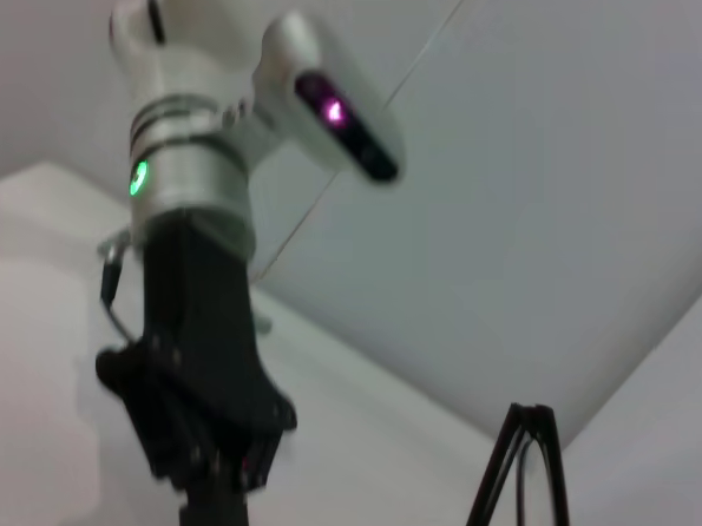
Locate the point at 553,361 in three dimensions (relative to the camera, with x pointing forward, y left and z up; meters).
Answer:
(0.774, -0.220, -0.107)

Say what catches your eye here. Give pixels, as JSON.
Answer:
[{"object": "glasses", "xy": [524, 473]}]

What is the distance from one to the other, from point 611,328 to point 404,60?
0.361m

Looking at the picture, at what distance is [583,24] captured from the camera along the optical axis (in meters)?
0.650

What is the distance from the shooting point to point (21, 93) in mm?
685

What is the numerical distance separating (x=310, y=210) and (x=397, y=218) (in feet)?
0.282

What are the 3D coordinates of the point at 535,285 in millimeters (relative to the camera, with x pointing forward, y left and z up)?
(740, -191, -24)

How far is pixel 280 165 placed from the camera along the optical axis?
2.274 feet

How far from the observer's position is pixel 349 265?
2.371ft

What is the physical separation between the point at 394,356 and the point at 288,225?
183mm

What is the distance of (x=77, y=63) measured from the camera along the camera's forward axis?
2.219ft

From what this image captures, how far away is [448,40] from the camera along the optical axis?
64.6 cm

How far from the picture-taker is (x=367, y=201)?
69.9 cm

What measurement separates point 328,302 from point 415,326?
0.314 feet

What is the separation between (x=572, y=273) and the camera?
73.6cm
